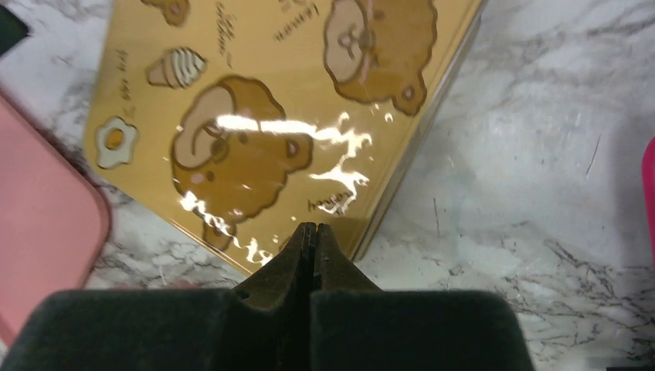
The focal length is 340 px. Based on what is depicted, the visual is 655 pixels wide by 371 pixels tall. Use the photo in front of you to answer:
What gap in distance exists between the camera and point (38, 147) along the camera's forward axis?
0.306 meters

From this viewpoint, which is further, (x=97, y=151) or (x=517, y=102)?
(x=97, y=151)

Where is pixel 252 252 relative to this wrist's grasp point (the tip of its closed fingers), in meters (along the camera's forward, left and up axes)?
(0.027, 0.035, -0.015)

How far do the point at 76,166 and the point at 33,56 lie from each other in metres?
0.107

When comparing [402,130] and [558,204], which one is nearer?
[402,130]

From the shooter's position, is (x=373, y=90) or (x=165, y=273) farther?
(x=165, y=273)

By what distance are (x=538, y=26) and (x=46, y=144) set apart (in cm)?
38.5

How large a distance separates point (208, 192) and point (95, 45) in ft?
0.647

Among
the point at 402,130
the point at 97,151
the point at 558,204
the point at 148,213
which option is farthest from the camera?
the point at 148,213

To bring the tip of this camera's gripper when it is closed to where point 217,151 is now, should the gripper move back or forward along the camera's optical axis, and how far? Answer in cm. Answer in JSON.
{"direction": "forward", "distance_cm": 2.6}

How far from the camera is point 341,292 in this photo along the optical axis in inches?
1.35

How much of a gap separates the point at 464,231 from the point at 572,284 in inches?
2.40

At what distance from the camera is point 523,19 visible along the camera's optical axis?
0.566 feet

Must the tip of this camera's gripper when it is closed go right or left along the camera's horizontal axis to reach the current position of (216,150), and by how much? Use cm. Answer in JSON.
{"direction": "left", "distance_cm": 5.4}

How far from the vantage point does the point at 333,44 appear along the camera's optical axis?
14.7 cm

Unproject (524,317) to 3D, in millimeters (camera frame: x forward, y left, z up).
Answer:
(189, -111, -74)

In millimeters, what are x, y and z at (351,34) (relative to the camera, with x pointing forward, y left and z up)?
(144, -10, 66)

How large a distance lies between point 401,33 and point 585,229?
14.1 centimetres

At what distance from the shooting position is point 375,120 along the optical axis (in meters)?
0.146

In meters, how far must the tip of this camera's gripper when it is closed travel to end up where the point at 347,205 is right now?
0.018

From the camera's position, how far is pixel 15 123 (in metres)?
0.313

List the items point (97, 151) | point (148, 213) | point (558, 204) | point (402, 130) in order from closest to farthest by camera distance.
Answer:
point (402, 130), point (558, 204), point (97, 151), point (148, 213)

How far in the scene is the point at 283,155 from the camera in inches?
6.43

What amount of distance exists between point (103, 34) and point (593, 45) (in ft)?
1.102

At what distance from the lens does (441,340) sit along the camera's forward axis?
3.1 centimetres

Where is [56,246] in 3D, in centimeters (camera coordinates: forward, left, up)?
(31.5, 26.0, -5.7)

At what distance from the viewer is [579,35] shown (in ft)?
0.543
